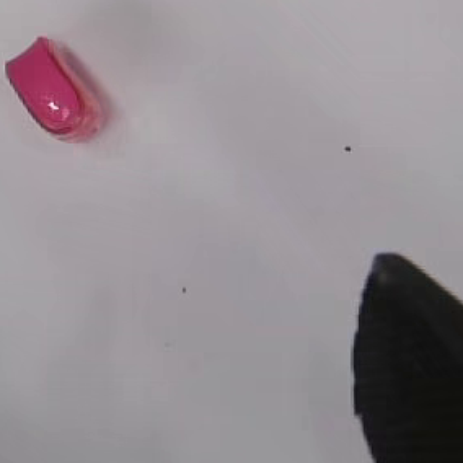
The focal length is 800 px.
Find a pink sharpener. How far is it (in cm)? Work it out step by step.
Position in the image: (48, 85)
Endpoints: (26, 50), (87, 137)
Size in pixels = √((87 − 26)² + (137 − 50)²) = 106 px
True size ≈ 3.8 cm
Distance from the camera = focal length × true size ÷ size in pixels = 800 × 3.8 ÷ 106 = 28.7 cm
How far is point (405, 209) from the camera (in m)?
0.294
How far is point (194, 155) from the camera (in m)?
0.303
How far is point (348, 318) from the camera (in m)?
0.294
